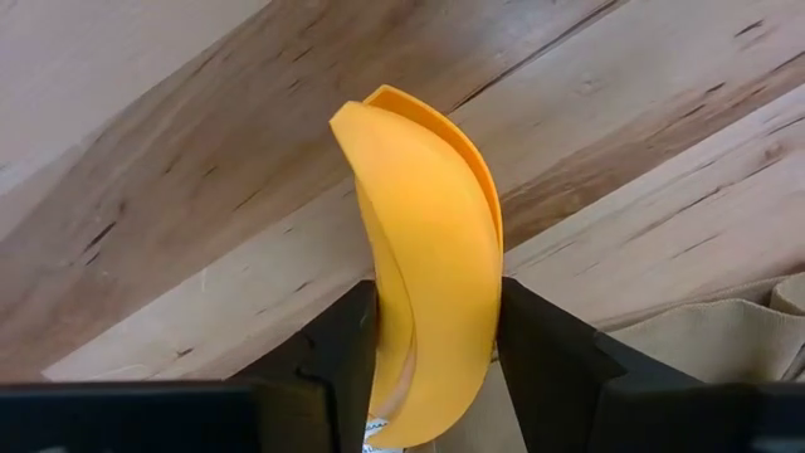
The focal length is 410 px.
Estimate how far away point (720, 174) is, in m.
0.118
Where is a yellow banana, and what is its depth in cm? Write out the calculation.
Location: (428, 227)
Edges: (375, 269), (502, 255)
Apparent size = √((502 − 375)² + (269 − 255)²) = 128 px
True size ≈ 3.1 cm
Distance from the camera = focal length × true size / apparent size = 410 × 3.1 / 128 = 9.9 cm
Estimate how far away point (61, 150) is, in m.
0.102
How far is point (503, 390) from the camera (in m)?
0.139
